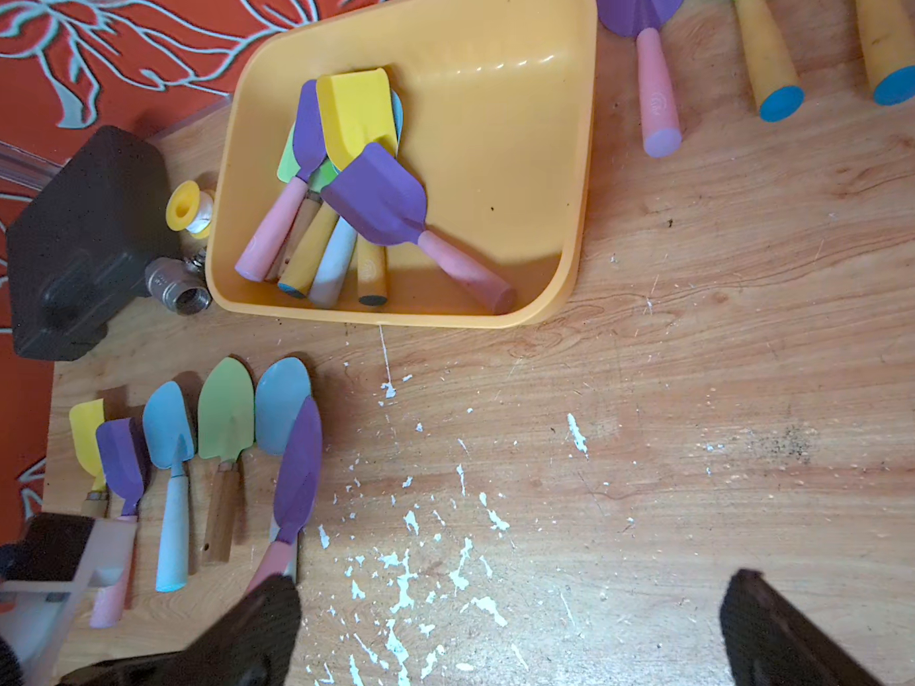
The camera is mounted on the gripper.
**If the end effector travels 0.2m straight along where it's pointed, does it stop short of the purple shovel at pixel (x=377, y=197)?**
yes

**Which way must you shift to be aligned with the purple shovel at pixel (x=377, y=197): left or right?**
left

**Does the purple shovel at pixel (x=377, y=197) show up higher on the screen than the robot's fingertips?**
yes

